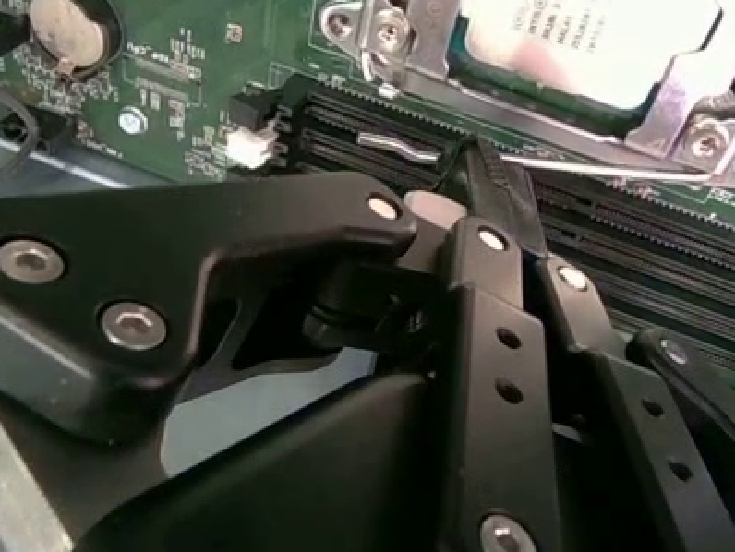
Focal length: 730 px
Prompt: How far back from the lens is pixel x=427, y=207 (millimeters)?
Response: 129 millimeters.

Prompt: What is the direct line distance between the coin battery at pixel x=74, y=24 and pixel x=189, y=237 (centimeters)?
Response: 11.6 centimeters.

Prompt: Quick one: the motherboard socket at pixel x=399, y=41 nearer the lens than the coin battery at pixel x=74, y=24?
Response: Yes.

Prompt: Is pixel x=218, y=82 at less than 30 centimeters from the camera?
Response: Yes.

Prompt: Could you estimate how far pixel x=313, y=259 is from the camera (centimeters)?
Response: 10.4 centimeters.

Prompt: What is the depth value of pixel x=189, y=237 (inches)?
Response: 3.6 inches.

